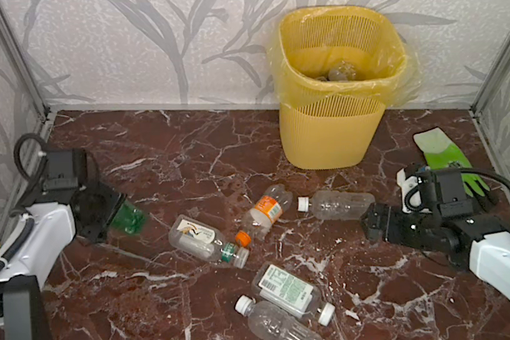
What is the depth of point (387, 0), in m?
1.053
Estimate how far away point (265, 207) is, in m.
0.977
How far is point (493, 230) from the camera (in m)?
0.614
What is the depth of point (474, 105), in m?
1.271
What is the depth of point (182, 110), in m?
1.255
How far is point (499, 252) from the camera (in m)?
0.574
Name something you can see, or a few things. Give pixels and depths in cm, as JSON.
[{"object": "yellow bin liner bag", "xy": [316, 50], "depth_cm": 109.7}, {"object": "yellow ribbed plastic bin", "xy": [341, 70], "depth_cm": 108.1}]
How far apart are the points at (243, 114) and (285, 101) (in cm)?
31.8
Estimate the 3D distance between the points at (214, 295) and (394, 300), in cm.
35.5
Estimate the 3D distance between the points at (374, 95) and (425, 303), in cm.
42.0
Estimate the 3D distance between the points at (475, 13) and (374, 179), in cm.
45.3
